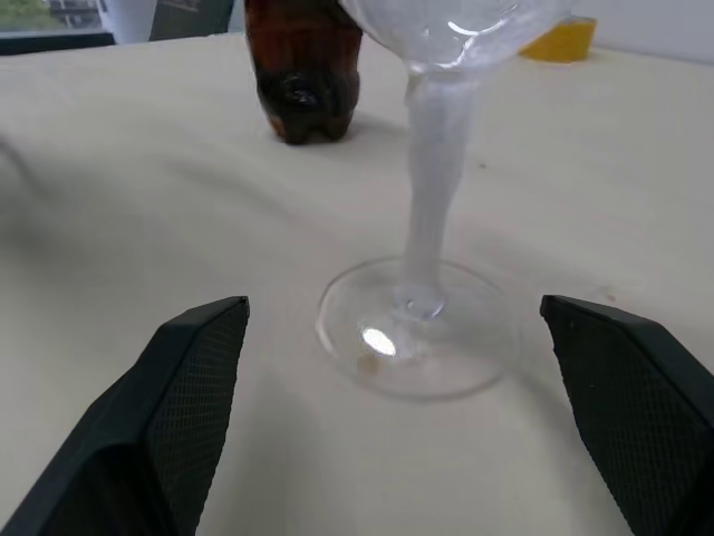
Query: Measure the straight-line distance from the dark drink at 304,84 to the surface at 497,262. Round it. Tell me briefly.
Result: They're about 17 centimeters apart.
Query: Measure the straight-line distance from the surface at 683,393 to the surface at 283,485. Round it. Tell me briefly.
Result: They're about 9 centimeters apart.
Query: Measure the straight-line distance from the surface at 441,141 to the surface at 270,238. Round it. Tell me briefly.
Result: They're about 13 centimeters apart.
Query: Measure the straight-line distance from the surface at 422,421 to the surface at 567,350. Round it. Tell me briefly.
Result: They're about 6 centimeters apart.
